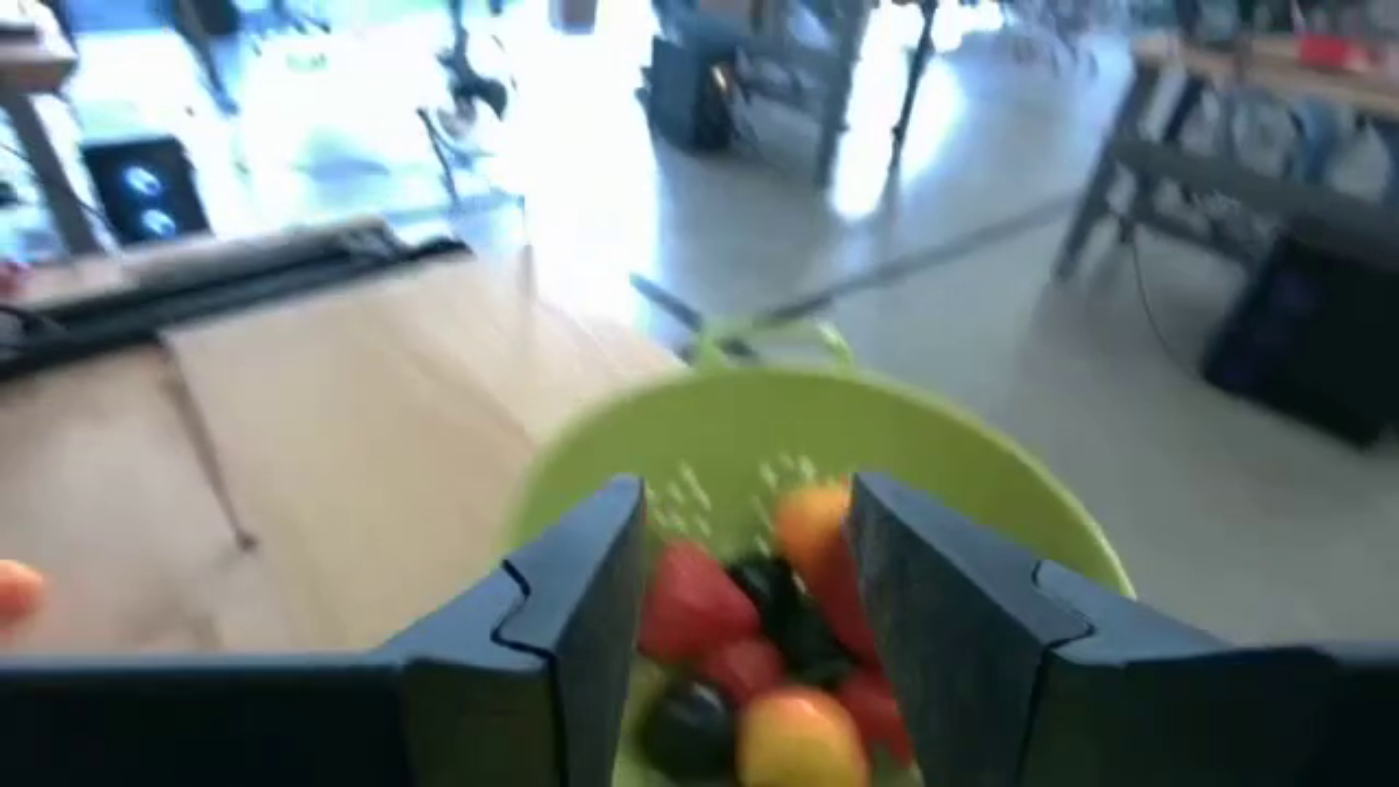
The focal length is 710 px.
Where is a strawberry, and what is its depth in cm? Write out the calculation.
Location: (696, 608)
Edge pixels: (666, 549), (706, 650)
Size in the image = √((706 − 666)² + (650 − 549)²) = 109 px
True size ≈ 2.9 cm
Depth = focal length × true size / size in the image = 710 × 2.9 / 109 = 18.9 cm
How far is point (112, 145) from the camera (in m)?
1.780
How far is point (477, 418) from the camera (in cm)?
30.9
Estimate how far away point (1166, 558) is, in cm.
163.6
